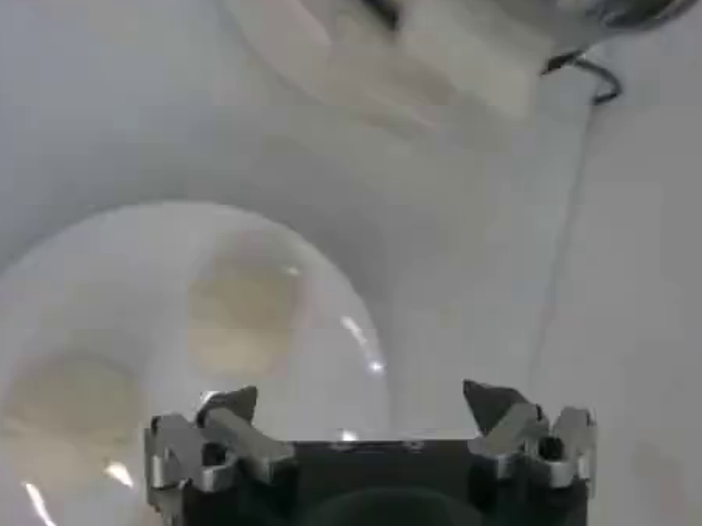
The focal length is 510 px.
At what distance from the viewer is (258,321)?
1.269 feet

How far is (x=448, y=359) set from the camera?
0.486 m

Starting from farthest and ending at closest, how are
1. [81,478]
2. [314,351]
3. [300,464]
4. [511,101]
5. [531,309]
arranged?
[531,309] → [314,351] → [81,478] → [511,101] → [300,464]

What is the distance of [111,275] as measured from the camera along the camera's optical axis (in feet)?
1.099

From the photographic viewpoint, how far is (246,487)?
11.8 cm

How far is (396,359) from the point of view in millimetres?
456

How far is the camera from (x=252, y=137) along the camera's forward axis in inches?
15.35

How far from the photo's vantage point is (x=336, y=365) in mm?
416

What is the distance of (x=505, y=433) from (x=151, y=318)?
28.0 centimetres

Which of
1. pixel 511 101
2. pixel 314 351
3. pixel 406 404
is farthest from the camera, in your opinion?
pixel 406 404

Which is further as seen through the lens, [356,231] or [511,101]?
[356,231]

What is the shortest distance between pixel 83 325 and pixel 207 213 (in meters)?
0.111

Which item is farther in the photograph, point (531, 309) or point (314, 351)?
point (531, 309)

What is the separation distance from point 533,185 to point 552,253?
77 millimetres

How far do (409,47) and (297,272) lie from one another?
206 mm

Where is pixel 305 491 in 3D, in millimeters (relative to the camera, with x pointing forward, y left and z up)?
(116, 11, -53)

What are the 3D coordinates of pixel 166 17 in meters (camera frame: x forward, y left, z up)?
(0.358, 0.131, 0.174)

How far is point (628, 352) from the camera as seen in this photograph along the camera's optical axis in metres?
0.456

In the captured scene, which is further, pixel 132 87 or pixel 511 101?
pixel 132 87

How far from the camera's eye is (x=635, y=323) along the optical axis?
460mm

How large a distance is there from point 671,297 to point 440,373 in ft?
0.695

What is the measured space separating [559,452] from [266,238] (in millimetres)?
282

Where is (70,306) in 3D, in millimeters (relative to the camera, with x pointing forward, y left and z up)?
(324, 183, -28)
